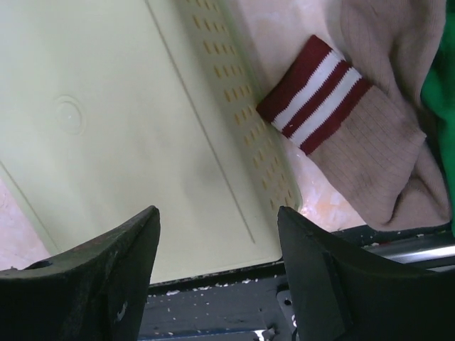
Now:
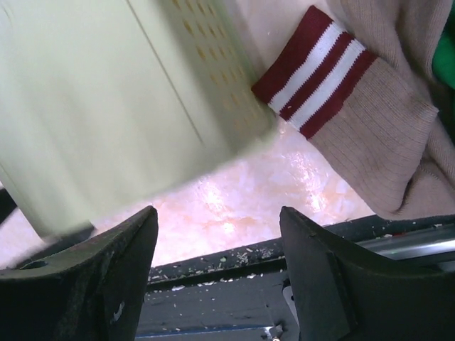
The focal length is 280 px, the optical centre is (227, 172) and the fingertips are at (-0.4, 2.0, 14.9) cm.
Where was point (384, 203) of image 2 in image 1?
[376, 215]
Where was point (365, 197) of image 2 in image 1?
[359, 210]
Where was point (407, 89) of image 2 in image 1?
[399, 115]
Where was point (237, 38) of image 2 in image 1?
[245, 57]
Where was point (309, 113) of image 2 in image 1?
[309, 131]
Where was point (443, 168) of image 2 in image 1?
[428, 184]
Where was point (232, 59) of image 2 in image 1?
[242, 76]
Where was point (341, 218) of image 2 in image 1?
[334, 227]
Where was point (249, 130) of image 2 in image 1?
[254, 144]
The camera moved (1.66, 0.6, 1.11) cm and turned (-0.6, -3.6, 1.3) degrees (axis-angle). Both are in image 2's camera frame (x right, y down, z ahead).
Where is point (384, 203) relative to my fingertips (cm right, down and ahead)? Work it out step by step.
Match in image 1: (376, 215)
Lens distortion: small
With the camera's turn undone = (376, 215) rotated by (0.6, 3.6, -1.3) degrees = (400, 210)
Shift in x = 400 - 384 = 16 px
Pixels from centre = 400 - 227 = 173 px
Depth = (focal length * move right - pixels from centre * move ahead) / shift = (280 * 1.66 - 173 * 1.11) / 16 = (464.8 - 192.03) / 16 = 272.77 / 16 = 17.0 cm
Right of the camera = (x - centre x) * depth / focal length = (384 - 227) * 17.0 / 280 = 9.5 cm
Down from the camera = (y - centre y) * depth / focal length = (203 - 172) * 17.0 / 280 = 1.9 cm
Offset = (right, down, depth) - fingertips = (9.5, 1.9, 17.0) - (-0.4, 2.0, 14.9) = (9.9, -0.1, 2.1) cm
Between the fingers? no
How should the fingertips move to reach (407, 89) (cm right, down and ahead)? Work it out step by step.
Match in image 1: (399, 115)
Lens distortion: small
With the camera's turn undone = (399, 115) rotated by (0.6, 3.6, -1.3) degrees = (423, 105)
Shift in x = 423 - 407 = 16 px
Pixels from centre = 423 - 227 = 196 px
Depth = (focal length * move right - pixels from centre * move ahead) / shift = (280 * 1.66 - 196 * 1.11) / 16 = (464.8 - 217.56) / 16 = 247.24 / 16 = 15.5 cm
Right of the camera ≈ 10.2 cm
Down from the camera ≈ -4.7 cm
Offset = (right, down, depth) - fingertips = (10.2, -4.7, 15.5) - (-0.4, 2.0, 14.9) = (10.6, -6.7, 0.6) cm
Between the fingers? no
